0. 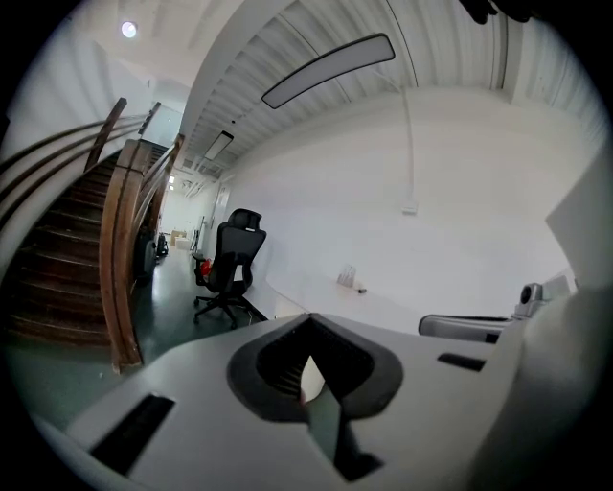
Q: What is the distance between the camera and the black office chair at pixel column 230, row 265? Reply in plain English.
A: Maybe 124 centimeters.
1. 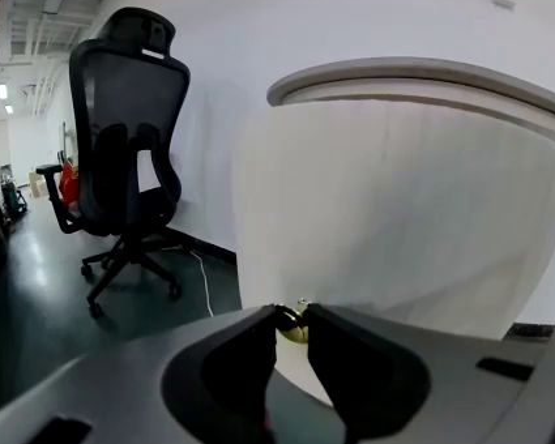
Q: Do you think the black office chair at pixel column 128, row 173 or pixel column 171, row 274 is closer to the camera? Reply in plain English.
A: The black office chair at pixel column 128, row 173, it seems.
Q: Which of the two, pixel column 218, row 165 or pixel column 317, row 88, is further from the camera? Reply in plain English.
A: Pixel column 218, row 165, by depth.
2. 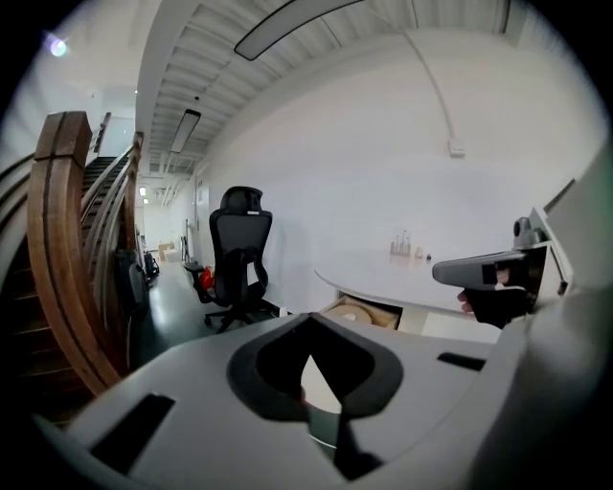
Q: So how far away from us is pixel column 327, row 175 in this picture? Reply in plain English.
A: The camera is 92 centimeters from pixel column 327, row 175.
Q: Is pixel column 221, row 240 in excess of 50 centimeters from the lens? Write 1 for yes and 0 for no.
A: 1
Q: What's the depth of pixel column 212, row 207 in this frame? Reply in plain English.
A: The camera is 209 centimeters from pixel column 212, row 207.
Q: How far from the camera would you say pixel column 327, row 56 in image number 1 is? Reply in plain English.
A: I'd say 54 centimeters.
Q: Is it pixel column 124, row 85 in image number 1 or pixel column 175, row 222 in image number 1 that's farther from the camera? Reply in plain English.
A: It would be pixel column 175, row 222 in image number 1.
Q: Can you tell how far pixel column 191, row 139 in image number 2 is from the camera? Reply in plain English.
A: Roughly 194 centimeters.
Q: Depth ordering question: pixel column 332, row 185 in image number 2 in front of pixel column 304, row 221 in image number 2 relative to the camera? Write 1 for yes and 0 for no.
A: 1
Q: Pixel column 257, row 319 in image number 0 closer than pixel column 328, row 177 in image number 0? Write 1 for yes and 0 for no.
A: 0
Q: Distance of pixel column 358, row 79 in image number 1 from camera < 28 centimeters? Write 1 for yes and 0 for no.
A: 1
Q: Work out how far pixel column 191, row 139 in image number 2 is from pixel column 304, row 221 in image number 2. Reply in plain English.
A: Around 301 centimeters, point to point.
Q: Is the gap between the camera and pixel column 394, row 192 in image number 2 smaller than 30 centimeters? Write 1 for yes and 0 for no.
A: 0
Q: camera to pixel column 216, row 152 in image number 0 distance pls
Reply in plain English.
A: 214 centimeters from the camera.
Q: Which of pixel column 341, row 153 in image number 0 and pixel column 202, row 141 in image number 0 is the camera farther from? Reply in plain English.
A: Pixel column 202, row 141 in image number 0, by depth.
